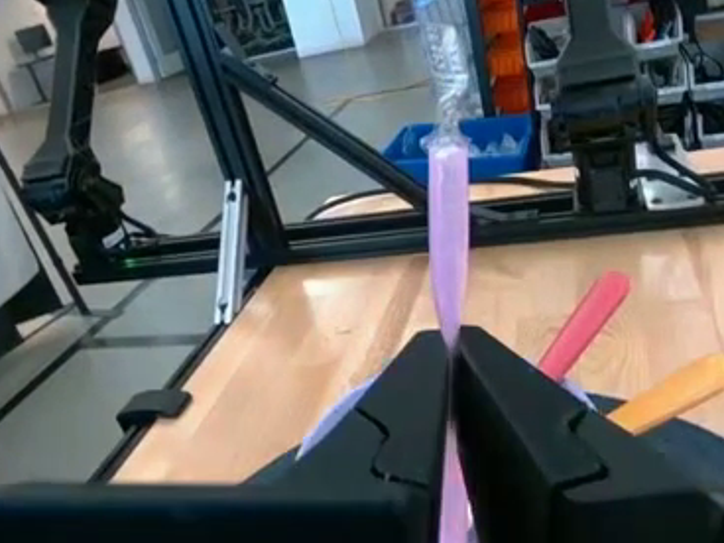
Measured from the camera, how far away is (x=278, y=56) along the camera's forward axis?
5430 mm

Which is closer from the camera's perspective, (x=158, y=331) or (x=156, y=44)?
(x=158, y=331)

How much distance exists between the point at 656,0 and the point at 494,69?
0.74 metres

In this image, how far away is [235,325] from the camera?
2.037ft

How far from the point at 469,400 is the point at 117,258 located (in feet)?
2.53

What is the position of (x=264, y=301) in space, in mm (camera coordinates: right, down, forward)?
(-97, 30, 647)

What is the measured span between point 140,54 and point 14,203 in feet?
9.95

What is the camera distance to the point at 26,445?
79.40 inches

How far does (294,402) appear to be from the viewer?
1.609ft

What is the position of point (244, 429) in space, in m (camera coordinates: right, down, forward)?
(-0.086, 0.116, 0.477)

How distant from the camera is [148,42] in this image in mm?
5106

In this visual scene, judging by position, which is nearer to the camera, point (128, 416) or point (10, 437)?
point (128, 416)

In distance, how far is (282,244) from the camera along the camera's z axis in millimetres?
706

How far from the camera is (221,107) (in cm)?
63.1

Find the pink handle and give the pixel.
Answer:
(445, 307)

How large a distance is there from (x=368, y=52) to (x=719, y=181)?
4.81 m

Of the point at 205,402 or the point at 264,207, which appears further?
the point at 264,207

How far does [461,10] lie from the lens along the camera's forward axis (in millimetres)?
2489
